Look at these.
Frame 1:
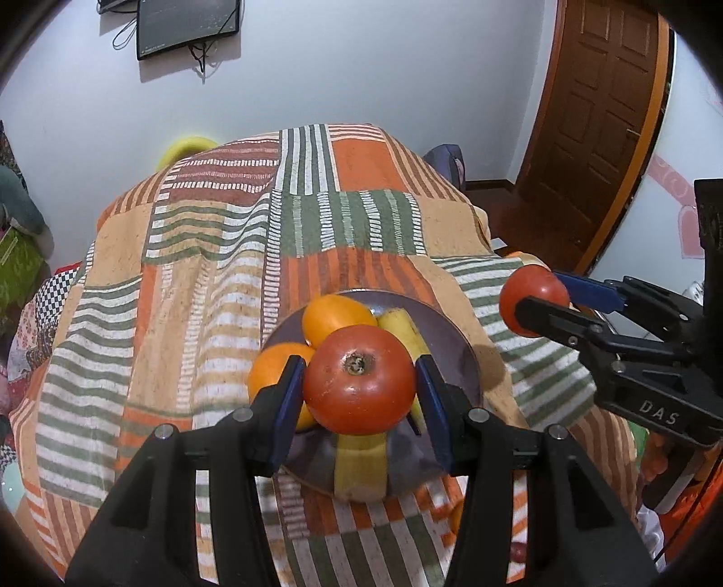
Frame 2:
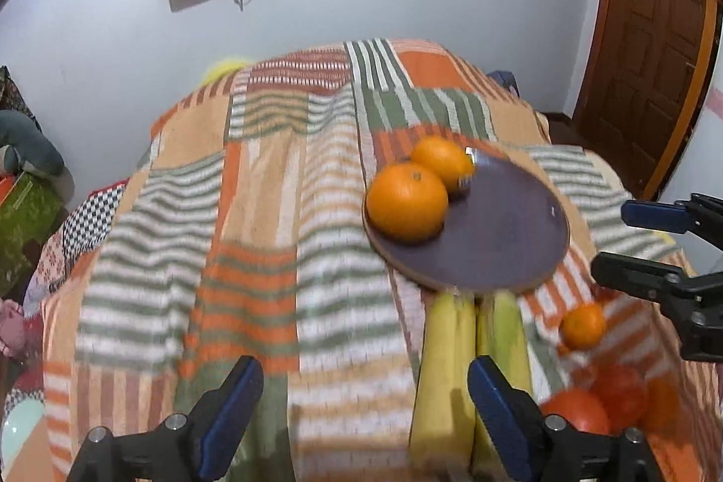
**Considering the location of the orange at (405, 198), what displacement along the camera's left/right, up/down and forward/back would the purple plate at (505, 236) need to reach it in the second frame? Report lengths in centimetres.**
left: 9.5, then up: 2.2, then back: 3.1

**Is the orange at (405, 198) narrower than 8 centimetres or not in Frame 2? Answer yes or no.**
Yes.

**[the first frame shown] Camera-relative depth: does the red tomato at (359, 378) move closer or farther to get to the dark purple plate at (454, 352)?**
farther

